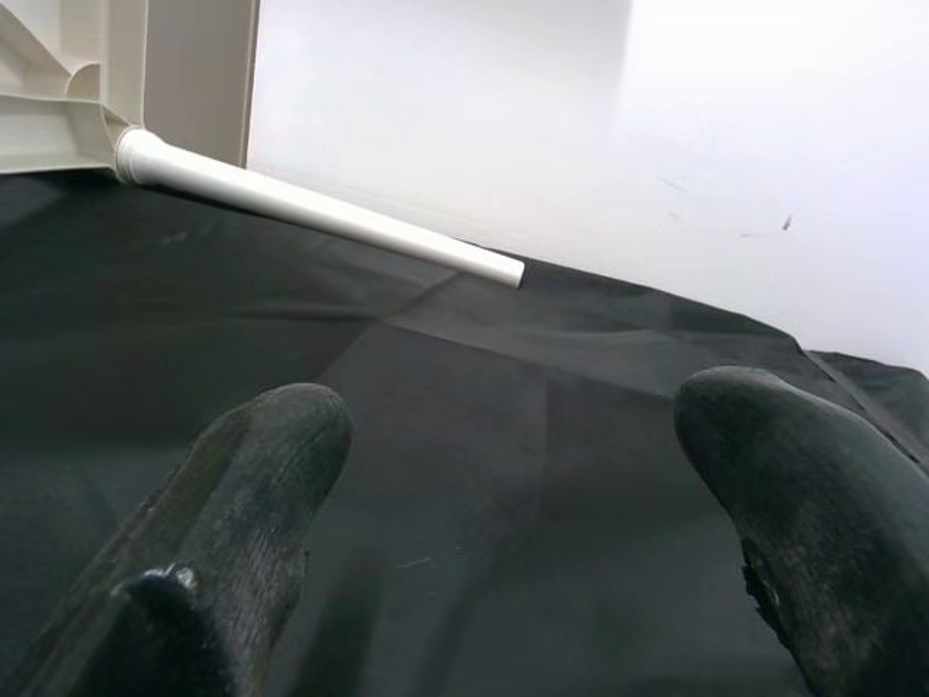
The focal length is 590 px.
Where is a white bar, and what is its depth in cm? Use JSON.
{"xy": [147, 160], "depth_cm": 50.6}
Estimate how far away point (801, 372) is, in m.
0.46
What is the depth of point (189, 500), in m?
0.06
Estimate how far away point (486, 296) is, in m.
0.45
